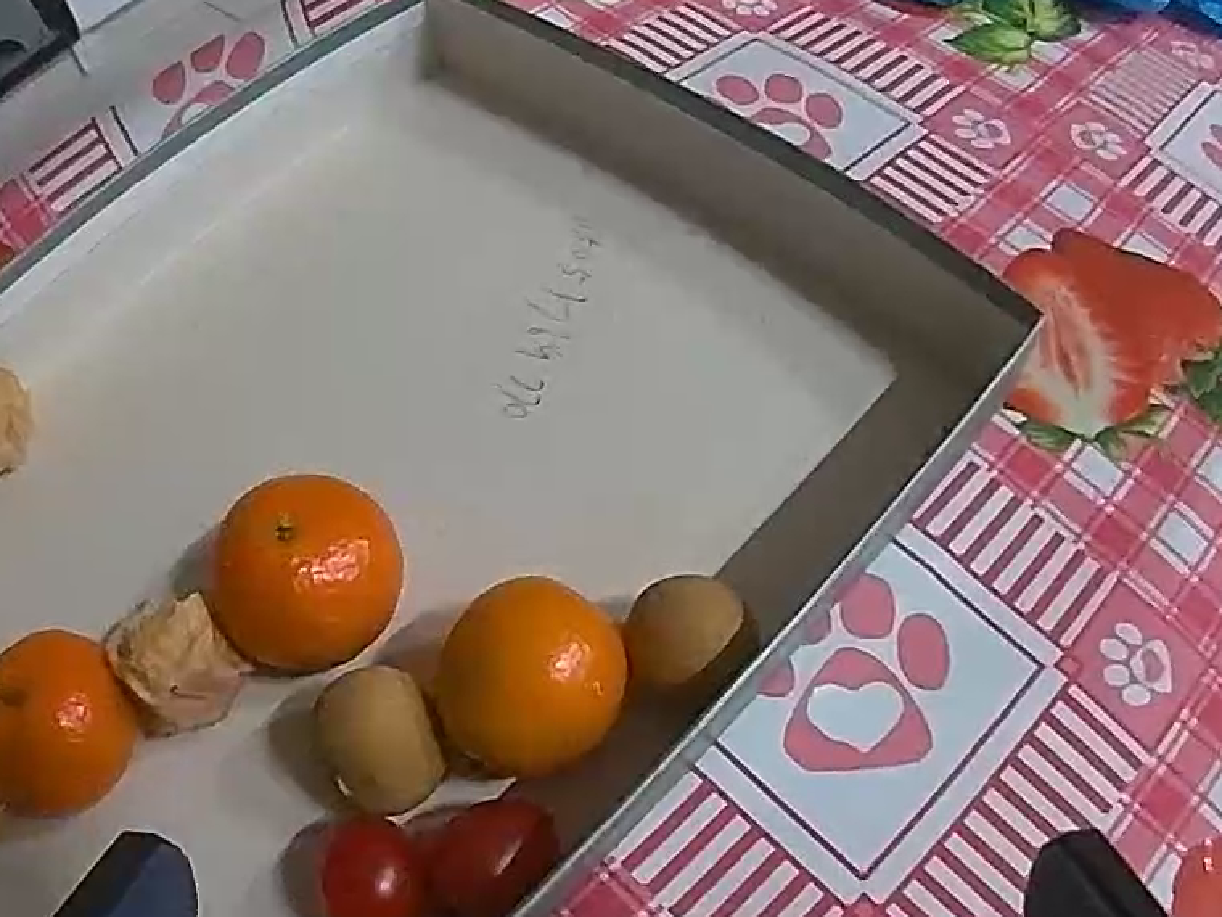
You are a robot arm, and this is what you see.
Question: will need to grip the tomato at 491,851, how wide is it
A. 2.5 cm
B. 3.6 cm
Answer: A

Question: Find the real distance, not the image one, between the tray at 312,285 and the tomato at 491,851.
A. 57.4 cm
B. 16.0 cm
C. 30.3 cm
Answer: B

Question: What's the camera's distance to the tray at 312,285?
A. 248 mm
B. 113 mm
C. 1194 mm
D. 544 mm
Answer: A

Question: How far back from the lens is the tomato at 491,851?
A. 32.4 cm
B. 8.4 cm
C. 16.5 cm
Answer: C

